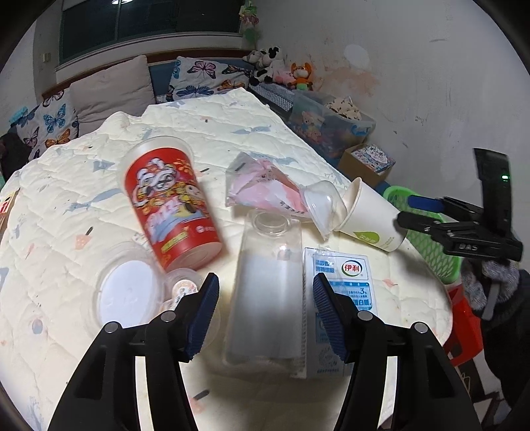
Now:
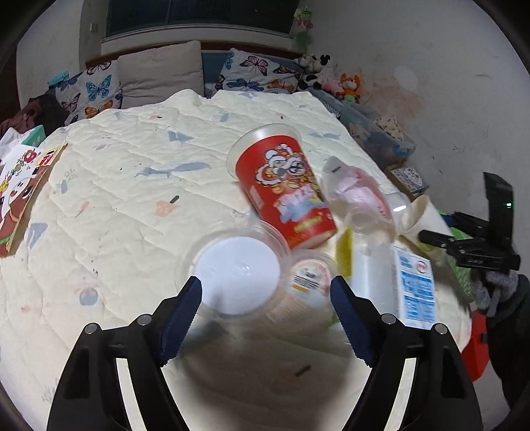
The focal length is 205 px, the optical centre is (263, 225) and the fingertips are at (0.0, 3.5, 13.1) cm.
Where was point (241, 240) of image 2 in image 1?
[132, 264]
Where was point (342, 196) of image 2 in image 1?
[236, 198]
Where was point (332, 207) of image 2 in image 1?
[237, 211]
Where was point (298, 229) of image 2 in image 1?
[164, 249]
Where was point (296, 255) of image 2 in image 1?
[173, 276]
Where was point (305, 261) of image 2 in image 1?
[181, 281]
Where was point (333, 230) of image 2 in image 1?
[215, 243]
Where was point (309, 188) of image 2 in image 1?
[176, 201]
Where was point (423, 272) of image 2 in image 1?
[354, 274]
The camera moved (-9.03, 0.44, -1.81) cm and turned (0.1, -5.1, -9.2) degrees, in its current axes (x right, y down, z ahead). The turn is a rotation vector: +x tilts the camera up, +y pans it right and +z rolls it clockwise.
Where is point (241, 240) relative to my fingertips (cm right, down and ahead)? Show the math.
Match in image 1: (132, 264)
Lens distortion: too large to triangulate
Depth by eye ≈ 20.1 cm
Right of the camera = (x - centre x) · depth / focal length = (241 - 263) · 20.1 / 205 = -2.2 cm
Down from the camera = (y - centre y) · depth / focal length = (240 - 225) · 20.1 / 205 = 1.5 cm
From the fingertips = (right, down, depth) - fingertips = (-2.2, 1.5, 20.1) - (0.0, 3.5, 13.1) = (-2.2, -2.0, 7.0) cm
Between the fingers? no
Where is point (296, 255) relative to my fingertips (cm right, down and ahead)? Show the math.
Match in image 1: (173, 276)
Lens distortion: too large to triangulate
Depth by eye ≈ 16.7 cm
Right of the camera = (x - centre x) · depth / focal length = (296 - 263) · 16.7 / 205 = 2.7 cm
Down from the camera = (y - centre y) · depth / focal length = (255 - 225) · 16.7 / 205 = 2.4 cm
From the fingertips = (right, down, depth) - fingertips = (2.7, 2.4, 16.7) - (0.0, 3.5, 13.1) = (2.7, -1.1, 3.6) cm
Between the fingers? no
